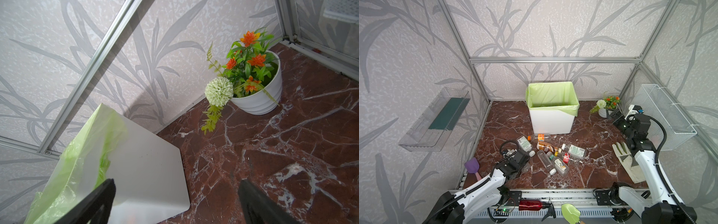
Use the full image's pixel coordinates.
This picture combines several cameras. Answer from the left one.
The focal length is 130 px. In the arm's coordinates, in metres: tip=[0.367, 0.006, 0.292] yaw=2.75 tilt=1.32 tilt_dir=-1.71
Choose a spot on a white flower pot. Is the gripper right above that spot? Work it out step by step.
White flower pot: at (258, 101)
Spot straight below the gripper: (273, 216)
Offset right in the picture ~ 0.080 m (measured in the arm's xy plane; from this camera angle, the point appears left of the landing spot)
Offset up in the picture ~ 0.182 m
Picture right, in the arm's axes = (cos(yaw), sin(yaw)) = (cos(2.75), sin(2.75)) = (-0.924, 0.382)
Picture up, in the arm's axes = (-sin(yaw), cos(yaw)) = (-0.382, -0.924)
Move = offset right * picture right + offset up * picture up = 0.080 * (-0.924, 0.382) + 0.182 * (-0.382, -0.924) = (-0.143, -0.138) m
Target = tip + move = (0.367, 0.006) + (-0.143, -0.138) = (0.224, -0.132) m
Distance to move = sqrt((-0.143)**2 + (-0.138)**2) = 0.199 m
Lined up (within 0.02 m)? 0.199 >= 0.02, so no
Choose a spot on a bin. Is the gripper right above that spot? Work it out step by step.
Bin: at (147, 170)
Spot straight below the gripper: (273, 216)
Offset right in the picture ~ -0.201 m
Offset up in the picture ~ 0.092 m
Picture right, in the arm's axes = (cos(yaw), sin(yaw)) = (cos(2.75), sin(2.75)) = (-0.924, 0.382)
Picture up, in the arm's axes = (-sin(yaw), cos(yaw)) = (-0.382, -0.924)
Move = offset right * picture right + offset up * picture up = -0.201 * (-0.924, 0.382) + 0.092 * (-0.382, -0.924) = (0.151, -0.162) m
Target = tip + move = (0.367, 0.006) + (0.151, -0.162) = (0.518, -0.156) m
Distance to move = sqrt(0.151**2 + (-0.162)**2) = 0.221 m
Lined up (within 0.02 m)? 0.221 >= 0.02, so no
